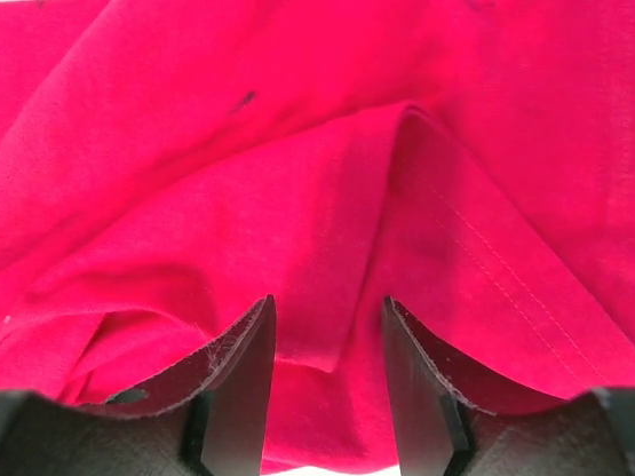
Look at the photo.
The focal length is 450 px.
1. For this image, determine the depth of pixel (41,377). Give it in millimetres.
170 mm
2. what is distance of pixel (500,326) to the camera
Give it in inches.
5.9 in
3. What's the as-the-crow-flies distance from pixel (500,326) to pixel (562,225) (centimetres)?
4.0 cm
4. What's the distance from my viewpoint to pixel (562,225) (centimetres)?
14.6 cm
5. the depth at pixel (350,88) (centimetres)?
14.8 cm
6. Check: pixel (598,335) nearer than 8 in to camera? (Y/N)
Y
